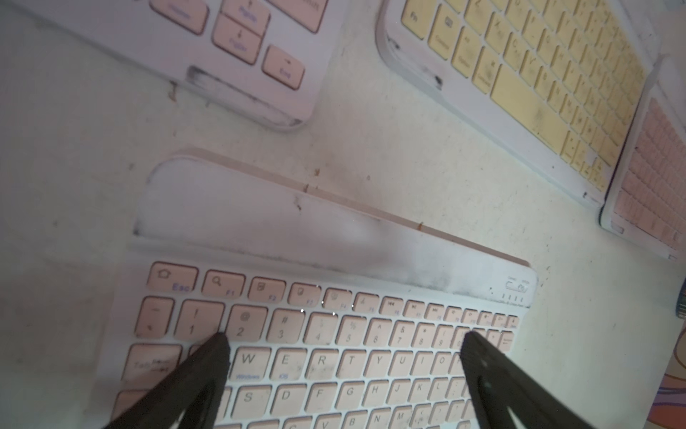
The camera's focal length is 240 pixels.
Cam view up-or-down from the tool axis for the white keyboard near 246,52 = up
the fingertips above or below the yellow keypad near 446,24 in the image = below
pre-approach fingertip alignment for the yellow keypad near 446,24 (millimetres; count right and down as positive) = [49, -111]
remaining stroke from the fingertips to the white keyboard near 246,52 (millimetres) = 34
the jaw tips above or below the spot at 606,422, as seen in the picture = above
